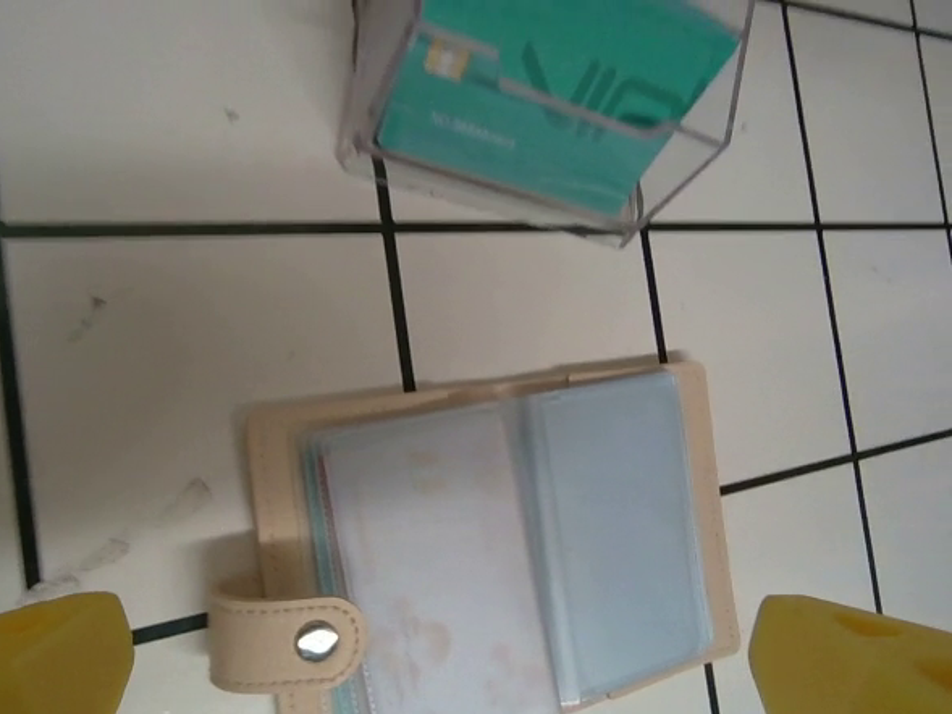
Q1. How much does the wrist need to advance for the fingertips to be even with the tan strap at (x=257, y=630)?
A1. Roughly 1.3 inches.

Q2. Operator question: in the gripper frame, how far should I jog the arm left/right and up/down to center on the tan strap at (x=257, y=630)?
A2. Left 1.6 inches, down 1.5 inches.

